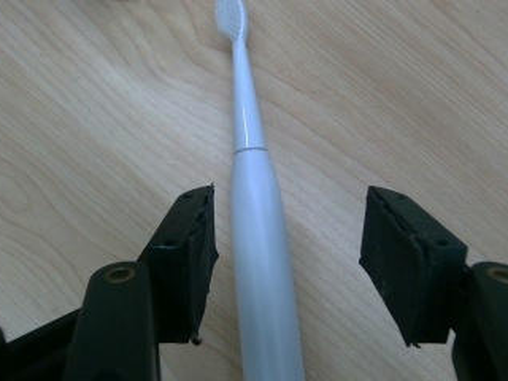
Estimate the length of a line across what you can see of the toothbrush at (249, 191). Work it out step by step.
Actual size ≈ 2.1 cm
Edges: (230, 193), (279, 188)
Apparent size = √((279 - 230)² + (193 - 188)²) = 49 px
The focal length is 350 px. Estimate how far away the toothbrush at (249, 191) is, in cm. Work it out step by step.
Distance = focal length · actual size / apparent size = 350 · 2.1 / 49 = 15.0 cm
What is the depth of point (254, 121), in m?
0.16
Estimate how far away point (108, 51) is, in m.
0.18
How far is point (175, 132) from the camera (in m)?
0.17
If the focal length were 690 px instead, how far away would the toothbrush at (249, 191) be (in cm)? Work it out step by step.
Distance = focal length · actual size / apparent size = 690 · 2.1 / 49 = 29.6 cm
